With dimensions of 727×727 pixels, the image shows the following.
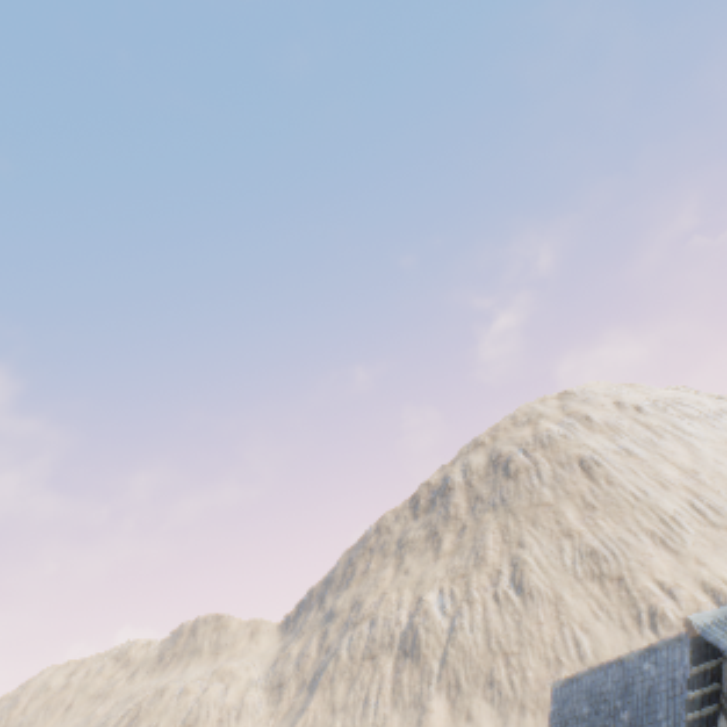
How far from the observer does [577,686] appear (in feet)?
64.6

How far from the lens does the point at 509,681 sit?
70454 millimetres

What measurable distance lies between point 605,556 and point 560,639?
1155cm

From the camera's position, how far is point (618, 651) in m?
68.0

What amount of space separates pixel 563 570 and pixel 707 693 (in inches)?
2790

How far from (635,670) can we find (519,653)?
195 feet

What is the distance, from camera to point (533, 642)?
7365cm

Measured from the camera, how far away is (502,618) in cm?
7875

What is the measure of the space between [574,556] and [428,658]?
18.9 metres

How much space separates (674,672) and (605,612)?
61.0 metres

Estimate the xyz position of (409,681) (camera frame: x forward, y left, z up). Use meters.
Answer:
(78.37, -4.29, -32.61)

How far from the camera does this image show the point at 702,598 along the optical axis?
2727 inches

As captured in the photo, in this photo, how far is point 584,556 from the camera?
266 feet

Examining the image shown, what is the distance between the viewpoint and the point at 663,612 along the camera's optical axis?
226 ft

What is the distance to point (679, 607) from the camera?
2727 inches

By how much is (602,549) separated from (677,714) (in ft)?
225

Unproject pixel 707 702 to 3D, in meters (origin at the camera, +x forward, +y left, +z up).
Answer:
(13.93, -5.97, -5.97)

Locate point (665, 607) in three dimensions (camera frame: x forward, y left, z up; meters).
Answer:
(69.42, -26.36, -21.59)
